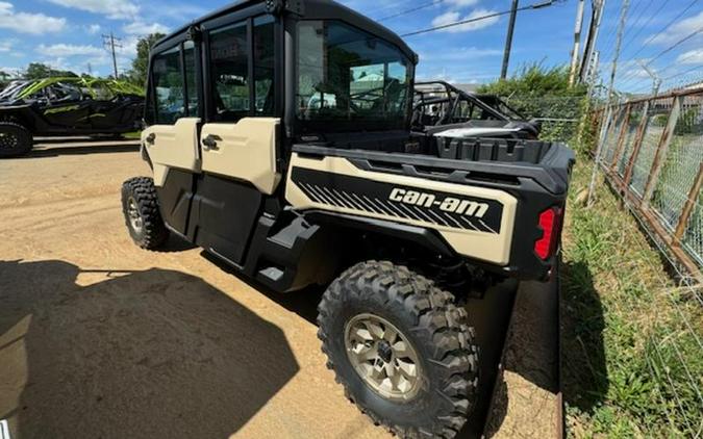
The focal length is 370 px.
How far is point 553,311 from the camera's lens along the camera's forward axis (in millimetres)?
3105

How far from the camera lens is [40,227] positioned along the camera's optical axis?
16.3 feet

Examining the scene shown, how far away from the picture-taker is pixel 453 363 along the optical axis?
1729 mm

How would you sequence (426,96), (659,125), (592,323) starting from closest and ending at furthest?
(592,323)
(659,125)
(426,96)

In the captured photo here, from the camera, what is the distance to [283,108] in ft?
7.65

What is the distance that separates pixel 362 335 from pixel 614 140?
7888mm

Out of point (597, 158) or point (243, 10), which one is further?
point (597, 158)

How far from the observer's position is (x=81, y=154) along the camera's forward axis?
10969mm

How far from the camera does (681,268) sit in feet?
10.4

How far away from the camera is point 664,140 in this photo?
14.1 feet

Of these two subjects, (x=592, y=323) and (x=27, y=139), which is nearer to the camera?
(x=592, y=323)

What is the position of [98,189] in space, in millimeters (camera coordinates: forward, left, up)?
(6879, 4677, 549)

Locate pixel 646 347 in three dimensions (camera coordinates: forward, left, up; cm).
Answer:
(241, -191, -83)

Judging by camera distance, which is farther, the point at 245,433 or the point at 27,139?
the point at 27,139

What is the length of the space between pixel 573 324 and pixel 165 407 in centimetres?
294

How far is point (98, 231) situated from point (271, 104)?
3.79 meters

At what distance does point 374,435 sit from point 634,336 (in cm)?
201

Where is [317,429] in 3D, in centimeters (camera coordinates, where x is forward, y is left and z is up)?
(201, 19, -113)

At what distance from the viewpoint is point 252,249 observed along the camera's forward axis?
269 cm

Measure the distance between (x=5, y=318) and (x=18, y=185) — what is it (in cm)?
534

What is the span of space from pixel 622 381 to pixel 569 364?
1.01 ft

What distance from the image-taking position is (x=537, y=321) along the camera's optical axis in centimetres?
298

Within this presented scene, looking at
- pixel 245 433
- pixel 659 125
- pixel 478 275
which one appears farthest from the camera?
pixel 659 125
